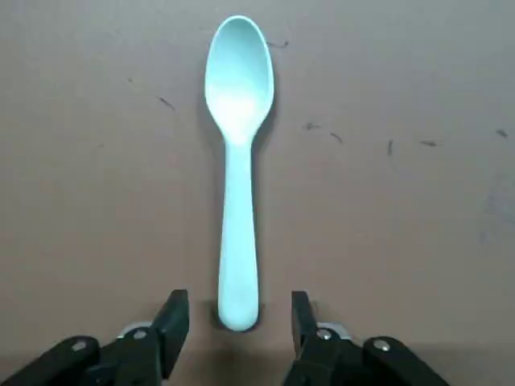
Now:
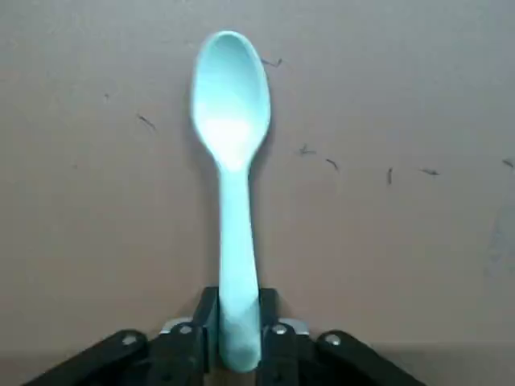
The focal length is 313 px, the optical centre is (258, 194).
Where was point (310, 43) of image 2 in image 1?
[313, 26]
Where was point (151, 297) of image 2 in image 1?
[172, 265]
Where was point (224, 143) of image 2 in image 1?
[237, 120]
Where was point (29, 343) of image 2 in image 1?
[65, 308]
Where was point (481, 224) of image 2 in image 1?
[479, 192]
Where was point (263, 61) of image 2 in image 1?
[269, 43]
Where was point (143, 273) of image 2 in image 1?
[165, 242]
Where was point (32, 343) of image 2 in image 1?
[68, 308]
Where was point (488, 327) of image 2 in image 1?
[487, 290]
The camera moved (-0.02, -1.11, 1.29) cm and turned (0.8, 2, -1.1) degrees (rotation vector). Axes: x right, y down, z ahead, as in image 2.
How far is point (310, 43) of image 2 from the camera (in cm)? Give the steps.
In image 1: (313, 26)
Lens distortion: small
Without the rotation = (313, 26) rotated by (-0.8, -2, 1.1) degrees = (305, 33)
Disparity in y = 33 - 43 = -10 px
Pixels from centre = 33 - 194 = -161 px
Depth = (focal length * move down - pixels from centre * move ahead) / disparity = (313 * (-1.11) - (-161) * 1.29) / (-10) = (-347.43 - (-207.69)) / (-10) = -139.74 / (-10) = 14.0 cm
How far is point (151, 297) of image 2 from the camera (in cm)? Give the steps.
In image 1: (172, 265)
Lens distortion: small
Without the rotation = (172, 265) rotated by (-0.8, -2, 1.1) degrees = (158, 269)
Disparity in y = 269 - 297 = -28 px
Pixels from centre = 269 - 194 = 75 px
Depth = (focal length * move down - pixels from centre * move ahead) / disparity = (313 * (-1.11) - 75 * 1.29) / (-28) = (-347.43 - 96.75) / (-28) = -444.18 / (-28) = 15.9 cm
